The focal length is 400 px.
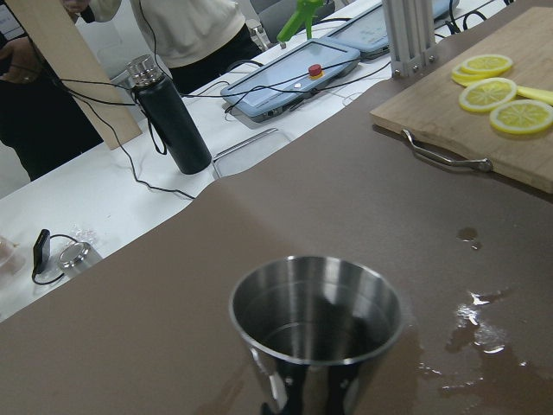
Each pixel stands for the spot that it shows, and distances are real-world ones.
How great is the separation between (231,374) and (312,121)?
0.580 m

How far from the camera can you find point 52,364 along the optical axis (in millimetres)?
396

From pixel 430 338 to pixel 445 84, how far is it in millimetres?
350

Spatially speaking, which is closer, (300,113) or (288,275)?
(288,275)

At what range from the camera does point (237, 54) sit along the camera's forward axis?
143.0 cm

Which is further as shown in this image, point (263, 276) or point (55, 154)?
point (55, 154)

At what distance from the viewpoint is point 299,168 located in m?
0.511

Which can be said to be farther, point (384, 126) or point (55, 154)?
point (55, 154)

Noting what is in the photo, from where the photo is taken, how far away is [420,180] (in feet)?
1.381

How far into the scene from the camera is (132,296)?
1.416ft

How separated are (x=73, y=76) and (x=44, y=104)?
15.65 inches

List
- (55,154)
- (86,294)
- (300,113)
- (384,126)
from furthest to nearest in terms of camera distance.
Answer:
1. (55,154)
2. (300,113)
3. (384,126)
4. (86,294)

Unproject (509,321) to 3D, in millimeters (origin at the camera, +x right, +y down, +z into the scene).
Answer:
(165, 79, 284)

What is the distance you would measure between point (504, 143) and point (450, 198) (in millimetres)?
78

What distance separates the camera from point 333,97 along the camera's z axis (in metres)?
0.847

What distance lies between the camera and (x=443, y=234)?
0.359 meters

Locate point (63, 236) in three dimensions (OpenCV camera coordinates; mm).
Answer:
(-397, 49, 747)

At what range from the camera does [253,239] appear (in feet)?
1.432

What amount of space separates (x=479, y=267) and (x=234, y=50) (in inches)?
51.04

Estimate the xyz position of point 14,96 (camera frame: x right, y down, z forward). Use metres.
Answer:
(-0.780, -0.337, 1.188)

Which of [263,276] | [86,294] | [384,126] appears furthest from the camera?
[384,126]

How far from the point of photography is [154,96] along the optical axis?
0.702m
